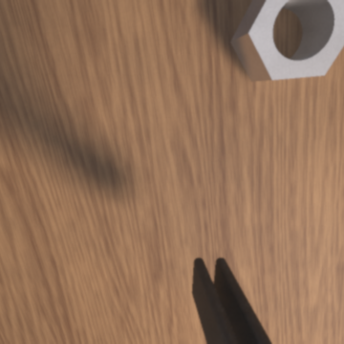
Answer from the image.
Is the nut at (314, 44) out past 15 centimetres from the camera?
no
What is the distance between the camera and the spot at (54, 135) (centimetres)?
10.9 centimetres or so.
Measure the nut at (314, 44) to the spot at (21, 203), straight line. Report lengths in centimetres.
14.0 centimetres
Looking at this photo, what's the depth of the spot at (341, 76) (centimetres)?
About 12.2 centimetres from the camera.
